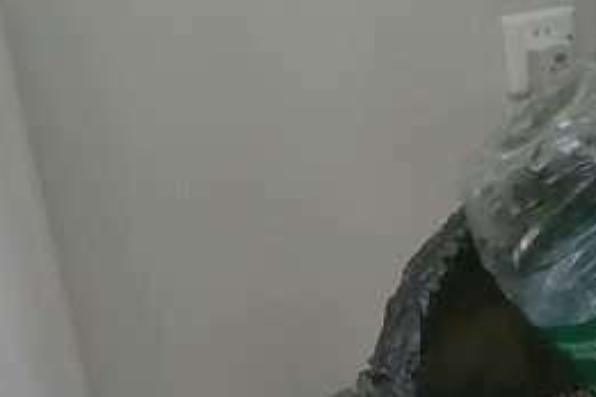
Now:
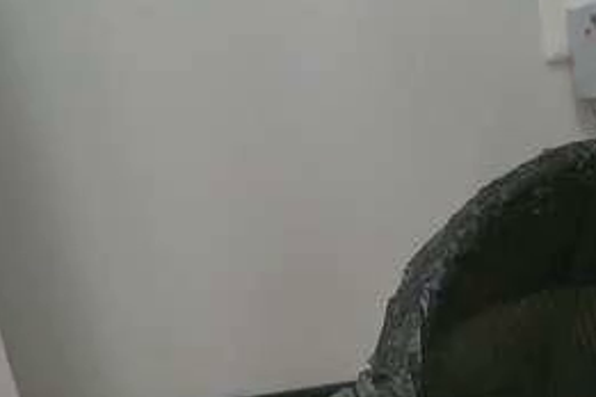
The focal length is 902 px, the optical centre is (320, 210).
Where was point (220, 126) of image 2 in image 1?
[218, 155]
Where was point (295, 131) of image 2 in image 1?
[290, 159]
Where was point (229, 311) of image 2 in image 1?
[220, 337]
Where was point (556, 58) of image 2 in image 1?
[517, 92]
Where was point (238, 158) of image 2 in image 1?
[235, 186]
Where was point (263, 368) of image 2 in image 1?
[252, 392]
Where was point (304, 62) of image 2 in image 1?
[301, 94]
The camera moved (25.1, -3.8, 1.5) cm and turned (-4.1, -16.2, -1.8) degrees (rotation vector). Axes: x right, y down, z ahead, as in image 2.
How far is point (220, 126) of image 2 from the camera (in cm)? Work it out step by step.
Same point in image 1: (218, 155)
Lens distortion: small
With the camera's turn undone = (218, 155) rotated by (4.1, 16.2, 1.8) degrees = (478, 89)
Disparity in x = 478 - 220 = 258 px
Pixels from centre = 478 - 320 = 158 px
Depth = (focal length · move right - pixels from centre · move ahead) / disparity = (902 · 25.1 - 158 · 1.5) / 258 = (22640.2 - 237) / 258 = 22403.2 / 258 = 86.8 cm
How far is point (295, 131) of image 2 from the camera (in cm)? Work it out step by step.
Same point in image 1: (290, 159)
Lens distortion: small
With the camera's turn undone = (290, 159) rotated by (4.1, 16.2, 1.8) degrees = (553, 94)
Disparity in x = 553 - 295 = 258 px
Pixels from centre = 553 - 320 = 233 px
Depth = (focal length · move right - pixels from centre · move ahead) / disparity = (902 · 25.1 - 233 · 1.5) / 258 = (22640.2 - 349.5) / 258 = 22290.7 / 258 = 86.4 cm
